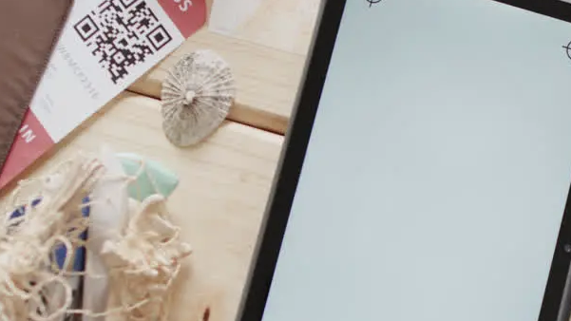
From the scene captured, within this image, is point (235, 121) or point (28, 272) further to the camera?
point (235, 121)

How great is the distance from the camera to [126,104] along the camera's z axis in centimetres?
65

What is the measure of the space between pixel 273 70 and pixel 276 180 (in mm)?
91

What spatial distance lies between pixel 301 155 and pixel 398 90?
8 cm

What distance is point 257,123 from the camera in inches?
25.2

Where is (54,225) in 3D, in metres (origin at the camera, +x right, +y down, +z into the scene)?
(-0.13, 0.04, 0.53)

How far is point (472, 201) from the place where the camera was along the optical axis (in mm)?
577

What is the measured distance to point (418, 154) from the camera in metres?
0.59

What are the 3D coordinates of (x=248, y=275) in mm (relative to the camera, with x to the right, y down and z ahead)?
(-24, 77, 595)

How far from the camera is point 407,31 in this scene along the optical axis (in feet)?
1.93

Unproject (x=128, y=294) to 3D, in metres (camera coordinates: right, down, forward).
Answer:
(-0.09, 0.08, 0.56)

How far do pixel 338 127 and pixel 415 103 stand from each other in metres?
0.05

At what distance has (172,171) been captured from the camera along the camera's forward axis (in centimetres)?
64

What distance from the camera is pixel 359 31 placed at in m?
0.59

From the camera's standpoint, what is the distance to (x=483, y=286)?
0.57 metres

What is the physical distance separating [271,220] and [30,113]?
0.19 meters

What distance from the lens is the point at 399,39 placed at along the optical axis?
0.59m

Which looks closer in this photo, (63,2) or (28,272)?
(28,272)

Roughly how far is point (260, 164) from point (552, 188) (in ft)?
0.67

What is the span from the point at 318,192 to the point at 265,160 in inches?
2.3
